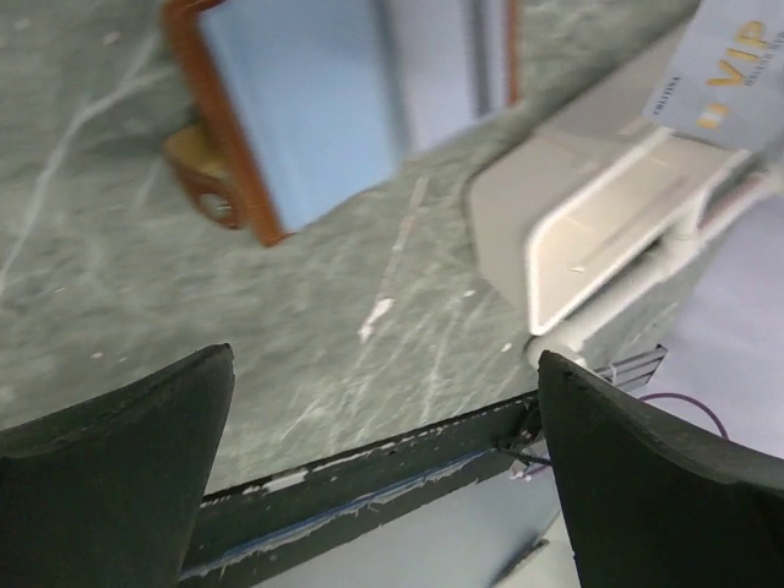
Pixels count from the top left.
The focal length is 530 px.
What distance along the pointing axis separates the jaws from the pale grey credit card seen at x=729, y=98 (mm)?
Approx. 119 mm.
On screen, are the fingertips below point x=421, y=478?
No.
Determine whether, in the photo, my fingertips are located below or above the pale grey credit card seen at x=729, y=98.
In the photo, the fingertips are below the pale grey credit card seen at x=729, y=98.
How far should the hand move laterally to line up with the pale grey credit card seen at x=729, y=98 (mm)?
About 138 mm to the right, I think.
